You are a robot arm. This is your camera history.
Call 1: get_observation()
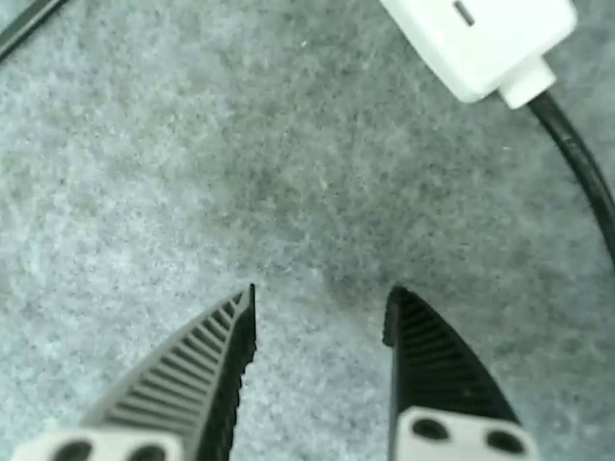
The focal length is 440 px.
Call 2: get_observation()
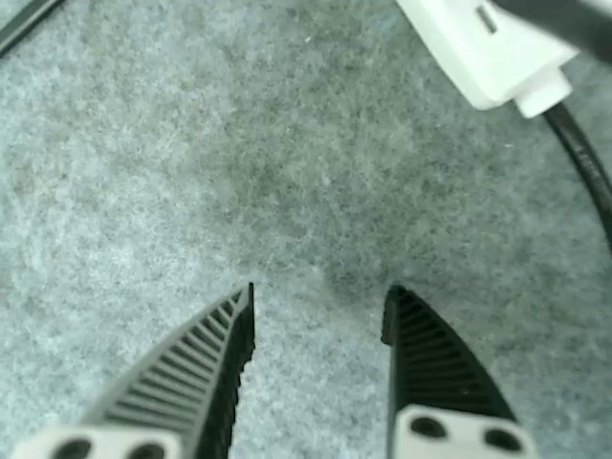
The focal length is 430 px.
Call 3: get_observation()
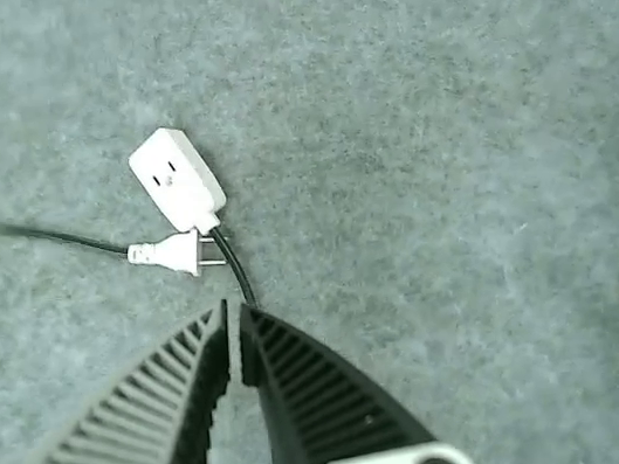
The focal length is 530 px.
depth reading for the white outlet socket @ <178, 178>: 248 mm.
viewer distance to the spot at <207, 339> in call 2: 94 mm.
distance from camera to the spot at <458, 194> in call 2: 106 mm.
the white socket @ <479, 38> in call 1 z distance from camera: 89 mm.
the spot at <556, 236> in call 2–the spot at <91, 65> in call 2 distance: 120 mm.
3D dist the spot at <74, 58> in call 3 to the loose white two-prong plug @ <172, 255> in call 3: 105 mm.
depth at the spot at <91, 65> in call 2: 106 mm.
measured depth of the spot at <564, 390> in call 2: 113 mm.
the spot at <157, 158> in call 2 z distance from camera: 110 mm.
